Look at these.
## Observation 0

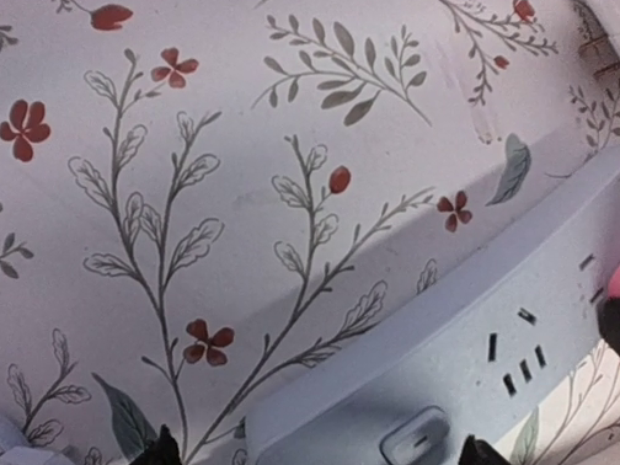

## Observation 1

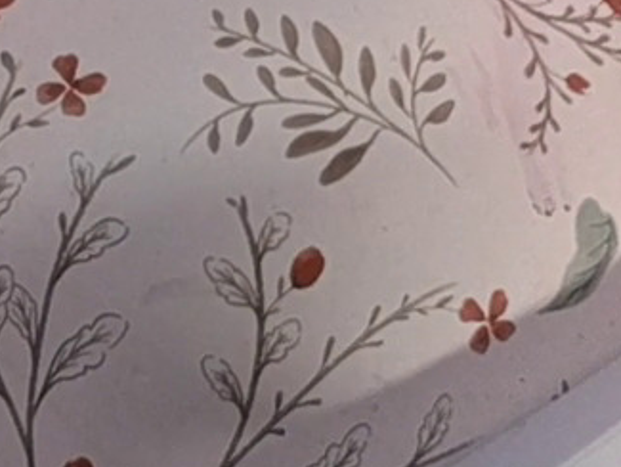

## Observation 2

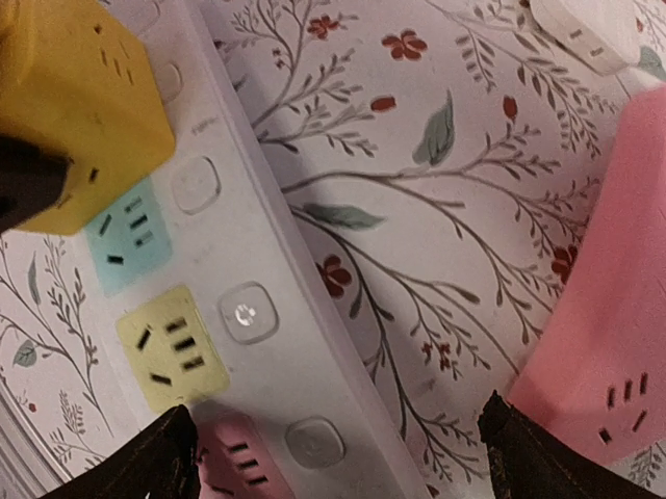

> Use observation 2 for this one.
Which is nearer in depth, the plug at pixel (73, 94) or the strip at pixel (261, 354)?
the plug
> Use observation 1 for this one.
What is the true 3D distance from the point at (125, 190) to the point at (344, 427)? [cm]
Roughly 6.0cm in a straight line.
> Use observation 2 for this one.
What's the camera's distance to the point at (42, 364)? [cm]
I'd say 14.0cm.
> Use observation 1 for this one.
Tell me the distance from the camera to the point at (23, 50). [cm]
11.2cm or so.
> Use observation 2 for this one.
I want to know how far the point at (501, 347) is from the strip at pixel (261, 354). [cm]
8.1cm or so.
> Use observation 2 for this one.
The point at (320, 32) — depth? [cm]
Roughly 13.0cm from the viewpoint.
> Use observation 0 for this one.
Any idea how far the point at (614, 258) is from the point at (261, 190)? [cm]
Estimated: 11.1cm.
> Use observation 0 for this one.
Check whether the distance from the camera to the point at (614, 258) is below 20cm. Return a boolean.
True
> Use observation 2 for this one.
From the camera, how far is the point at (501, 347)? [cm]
The depth is 11.2cm.
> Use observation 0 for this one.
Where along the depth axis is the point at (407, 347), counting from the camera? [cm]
The camera is 9.5cm from the point at (407, 347).
